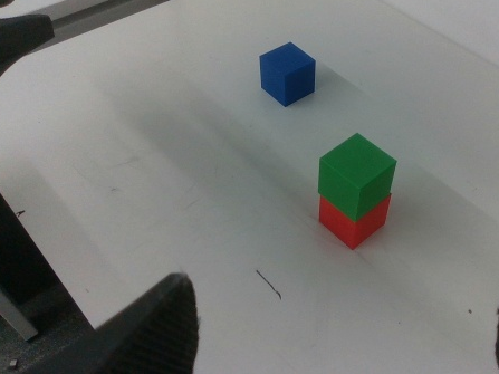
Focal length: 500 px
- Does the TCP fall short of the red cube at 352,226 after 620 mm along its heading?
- no
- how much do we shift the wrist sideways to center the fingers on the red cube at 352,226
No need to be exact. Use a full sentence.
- Seen from the wrist camera, the red cube at 352,226 is offset from the fingertips by 2 cm right.
